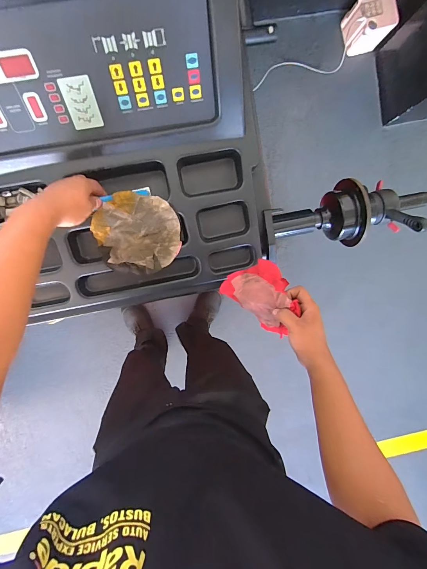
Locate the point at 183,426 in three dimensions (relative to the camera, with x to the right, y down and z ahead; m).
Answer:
(-0.044, 0.214, 0.435)

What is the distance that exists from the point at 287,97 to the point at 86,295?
1.26 meters

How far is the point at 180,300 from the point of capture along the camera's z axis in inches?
55.60

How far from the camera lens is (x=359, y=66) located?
1.28m

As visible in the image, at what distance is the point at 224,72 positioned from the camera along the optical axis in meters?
0.47

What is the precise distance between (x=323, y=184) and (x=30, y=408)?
1.85 metres

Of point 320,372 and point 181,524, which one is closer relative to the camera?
point 181,524

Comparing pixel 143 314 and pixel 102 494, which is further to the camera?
pixel 143 314

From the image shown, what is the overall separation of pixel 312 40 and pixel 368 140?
20.12 inches

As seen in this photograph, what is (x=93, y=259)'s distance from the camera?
1.933 ft

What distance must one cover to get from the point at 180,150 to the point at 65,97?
7.79 inches

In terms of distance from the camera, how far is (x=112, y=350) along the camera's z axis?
141.2cm

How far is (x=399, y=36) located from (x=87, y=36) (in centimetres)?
144.5

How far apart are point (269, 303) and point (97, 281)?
360 mm

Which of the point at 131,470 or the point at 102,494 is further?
the point at 131,470

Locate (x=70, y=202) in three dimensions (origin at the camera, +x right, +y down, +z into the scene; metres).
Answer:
(-0.216, -0.124, 0.437)

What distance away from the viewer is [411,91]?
1149mm

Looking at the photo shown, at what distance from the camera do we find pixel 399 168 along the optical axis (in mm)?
1381

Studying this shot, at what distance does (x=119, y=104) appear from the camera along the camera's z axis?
484 millimetres

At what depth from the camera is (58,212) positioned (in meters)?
0.42

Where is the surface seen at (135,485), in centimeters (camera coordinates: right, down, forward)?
(-7.4, 19.1, 27.5)

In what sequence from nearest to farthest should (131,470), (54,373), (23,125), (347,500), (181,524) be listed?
(181,524) < (131,470) < (347,500) < (23,125) < (54,373)

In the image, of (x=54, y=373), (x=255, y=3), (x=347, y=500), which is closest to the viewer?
(x=347, y=500)
